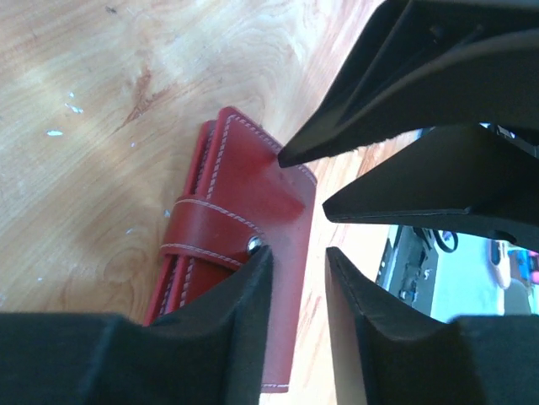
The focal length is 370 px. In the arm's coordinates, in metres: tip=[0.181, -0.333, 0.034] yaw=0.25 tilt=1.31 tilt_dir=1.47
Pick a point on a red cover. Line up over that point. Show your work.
Red cover: pixel (245, 200)
Going straight down, the gripper lands at: (279, 253)
Offset right in the image ≈ -0.022 m
Offset up in the image ≈ 0.018 m
Image right, in the arm's axes = (cos(yaw), sin(yaw)) = (cos(0.25), sin(0.25)) = (0.969, 0.247)
Image up, in the arm's axes = (-sin(yaw), cos(yaw)) = (-0.247, 0.969)
Move = offset right · image right + offset up · image up = -0.022 · (0.969, 0.247) + 0.018 · (-0.247, 0.969) = (-0.026, 0.012) m
Goal = tip + move = (0.181, -0.333) + (-0.026, 0.012) = (0.155, -0.321) m
Distance to move = √((-0.026)² + 0.012²) = 0.029 m
Already lined up (within 0.02 m)? 0.029 ≥ 0.02, so no
